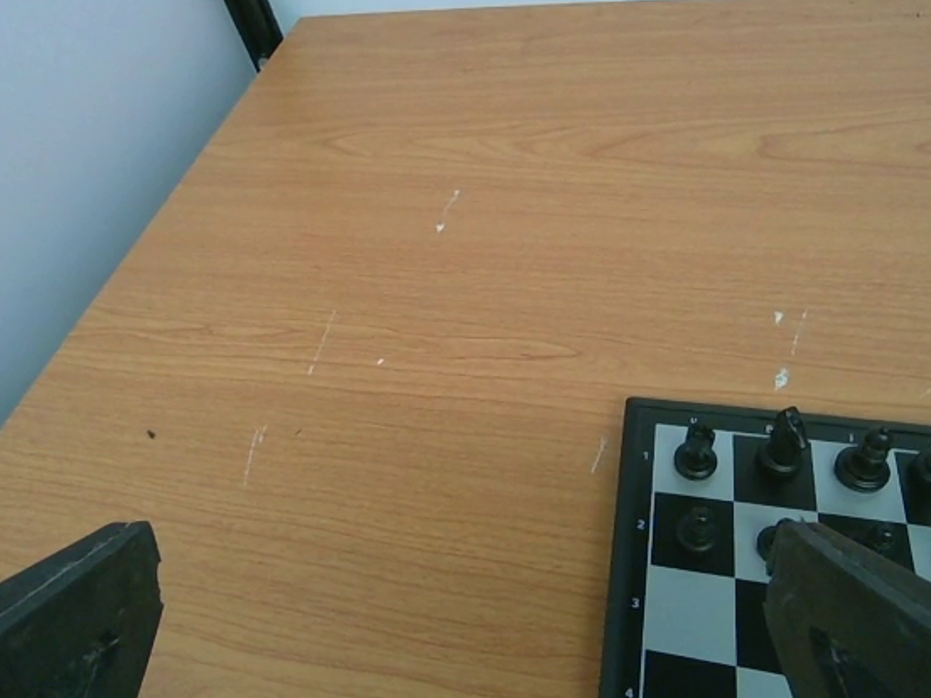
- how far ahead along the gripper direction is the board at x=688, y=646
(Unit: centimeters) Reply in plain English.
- The forward distance from the fingertips along the gripper's pointing direction to the board at x=688, y=646 is 9.7 cm.
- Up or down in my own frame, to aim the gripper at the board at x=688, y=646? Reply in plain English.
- To aim directly at the board at x=688, y=646, the end effector must shift, in its own frame, down.
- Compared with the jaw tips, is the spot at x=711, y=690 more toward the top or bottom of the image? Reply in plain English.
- The spot at x=711, y=690 is nearer the bottom of the image than the jaw tips.
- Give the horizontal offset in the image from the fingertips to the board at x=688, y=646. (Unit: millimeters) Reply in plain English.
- The left/right gap between the gripper fingers and the board at x=688, y=646 measures 83 mm right.
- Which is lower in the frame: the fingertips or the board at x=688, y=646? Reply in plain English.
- In the frame, the board at x=688, y=646 appears lower than the fingertips.
